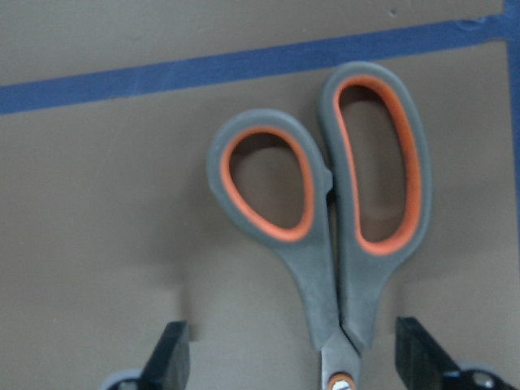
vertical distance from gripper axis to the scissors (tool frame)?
up 18 mm
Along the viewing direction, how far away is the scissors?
approx. 142 mm
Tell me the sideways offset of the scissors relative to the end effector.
right 18 mm
